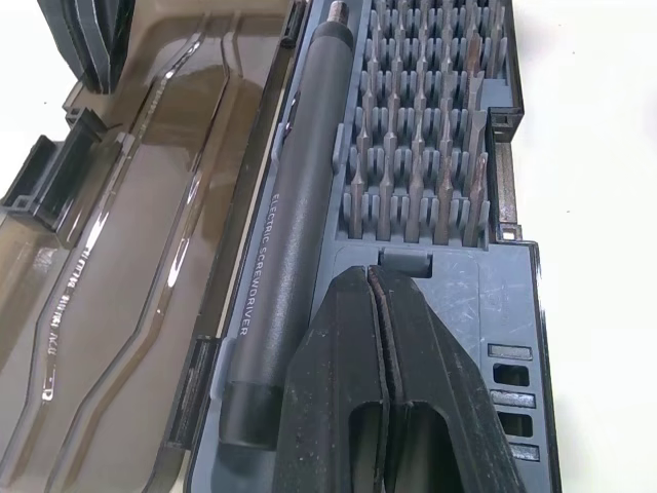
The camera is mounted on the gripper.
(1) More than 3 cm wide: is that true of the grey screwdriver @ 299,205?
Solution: No.
